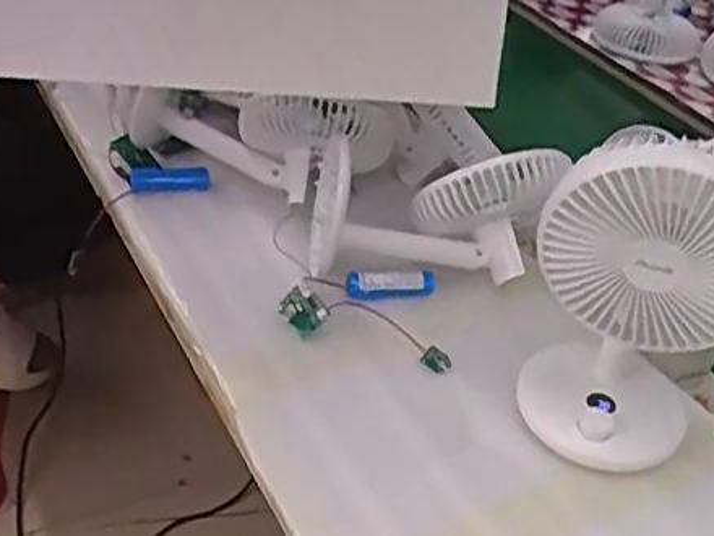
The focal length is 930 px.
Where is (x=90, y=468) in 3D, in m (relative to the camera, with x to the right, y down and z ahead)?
(-0.436, 0.327, 1.521)

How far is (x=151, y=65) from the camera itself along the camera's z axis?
1.914ft

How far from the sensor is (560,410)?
0.610m

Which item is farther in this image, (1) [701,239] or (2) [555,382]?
(2) [555,382]

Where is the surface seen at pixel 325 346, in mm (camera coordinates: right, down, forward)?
(-23, 57, 677)

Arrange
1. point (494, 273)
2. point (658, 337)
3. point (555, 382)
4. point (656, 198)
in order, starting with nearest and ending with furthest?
point (656, 198) < point (658, 337) < point (555, 382) < point (494, 273)

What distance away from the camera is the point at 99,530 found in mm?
1483

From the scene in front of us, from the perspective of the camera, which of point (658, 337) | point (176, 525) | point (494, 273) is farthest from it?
point (176, 525)

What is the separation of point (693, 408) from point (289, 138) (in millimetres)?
367

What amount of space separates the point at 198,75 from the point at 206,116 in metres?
0.189

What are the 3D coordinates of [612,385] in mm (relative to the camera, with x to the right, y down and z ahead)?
(171, 79, 622)

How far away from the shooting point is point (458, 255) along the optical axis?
2.356 feet

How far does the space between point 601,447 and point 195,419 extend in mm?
1036

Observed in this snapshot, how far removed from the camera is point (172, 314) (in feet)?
2.237

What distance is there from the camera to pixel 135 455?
59.84 inches

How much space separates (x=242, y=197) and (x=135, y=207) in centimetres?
9.4

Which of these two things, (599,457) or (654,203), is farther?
(599,457)

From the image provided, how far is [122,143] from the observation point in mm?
833

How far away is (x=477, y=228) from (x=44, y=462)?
3.495 ft

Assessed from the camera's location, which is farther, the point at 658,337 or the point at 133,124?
the point at 133,124

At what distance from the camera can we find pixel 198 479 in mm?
1533

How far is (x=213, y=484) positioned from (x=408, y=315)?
0.914 metres

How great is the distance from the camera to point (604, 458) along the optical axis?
584 mm
